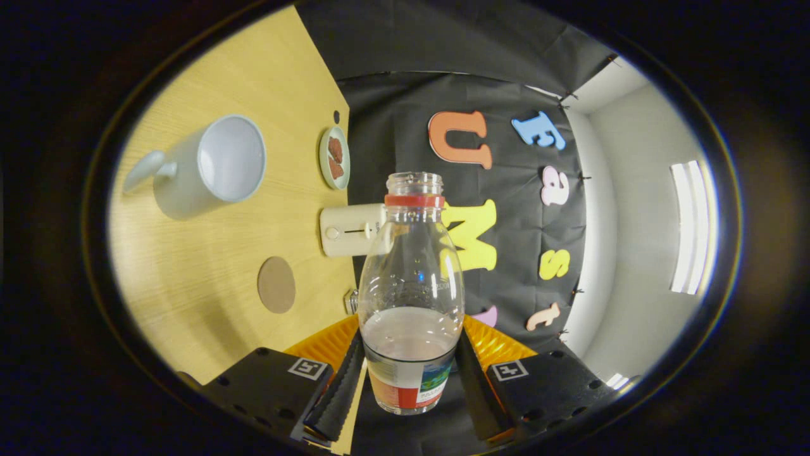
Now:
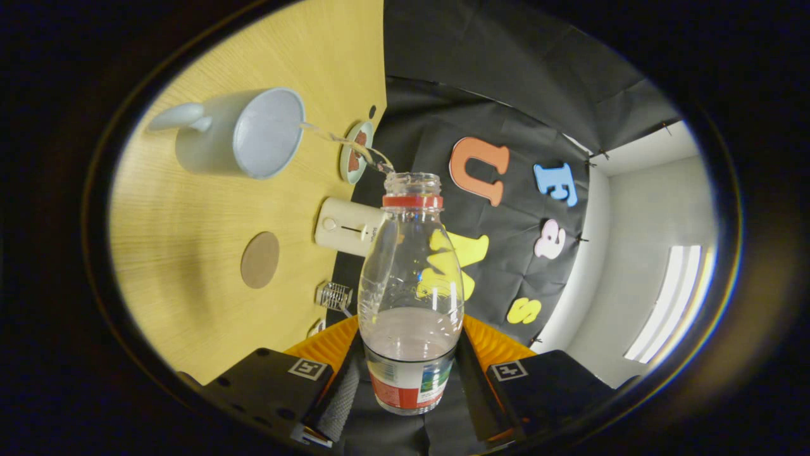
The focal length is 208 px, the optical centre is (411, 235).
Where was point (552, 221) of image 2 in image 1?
[549, 168]
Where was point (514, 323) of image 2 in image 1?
[549, 279]
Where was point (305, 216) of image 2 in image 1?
[307, 232]
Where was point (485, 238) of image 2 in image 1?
[490, 202]
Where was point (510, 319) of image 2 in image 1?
[543, 276]
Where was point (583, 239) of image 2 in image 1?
[586, 177]
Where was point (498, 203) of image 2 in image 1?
[491, 165]
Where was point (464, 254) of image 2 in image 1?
[475, 224]
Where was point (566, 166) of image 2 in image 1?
[541, 114]
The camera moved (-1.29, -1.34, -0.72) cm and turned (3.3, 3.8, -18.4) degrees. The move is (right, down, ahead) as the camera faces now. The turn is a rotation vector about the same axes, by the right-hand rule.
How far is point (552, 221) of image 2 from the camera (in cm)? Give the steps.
Same point in image 1: (549, 168)
Lens distortion: too large to triangulate
Depth ≈ 99.9 cm
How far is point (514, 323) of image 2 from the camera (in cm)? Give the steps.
Same point in image 1: (549, 279)
Lens distortion: too large to triangulate
Depth ≈ 105.2 cm
